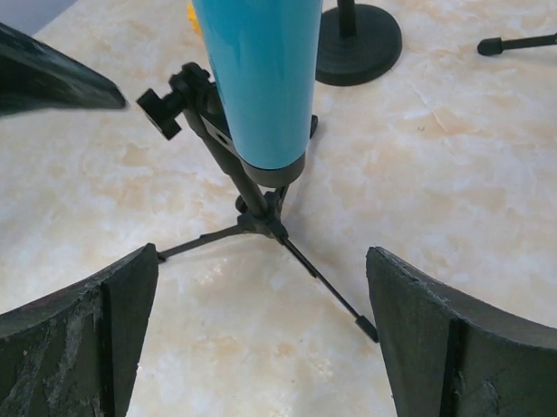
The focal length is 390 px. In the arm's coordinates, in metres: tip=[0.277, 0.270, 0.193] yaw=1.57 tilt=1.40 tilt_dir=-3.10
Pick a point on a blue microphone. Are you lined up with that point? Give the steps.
Blue microphone: pixel (256, 16)
Going straight down, the gripper lands at: (314, 344)
Gap right in the picture ~ 0.017 m (measured in the arm's xy plane; from this camera angle, the point appears left of the landing spot)
Gap up in the picture ~ 0.024 m
Picture right, in the arm's axes = (cos(yaw), sin(yaw)) = (cos(1.57), sin(1.57)) = (0.001, 1.000)
Picture up, in the arm's axes = (-sin(yaw), cos(yaw)) = (-1.000, 0.001)
Move = gap right * picture right + gap up * picture up = 0.017 * (0.001, 1.000) + 0.024 * (-1.000, 0.001) = (-0.024, 0.017) m
Target = tip + move = (0.277, 0.270) + (-0.024, 0.017) = (0.253, 0.287) m
Length of the move = sqrt((-0.024)**2 + 0.017**2) = 0.029 m
Lined up (within 0.02 m)? 0.029 >= 0.02, so no
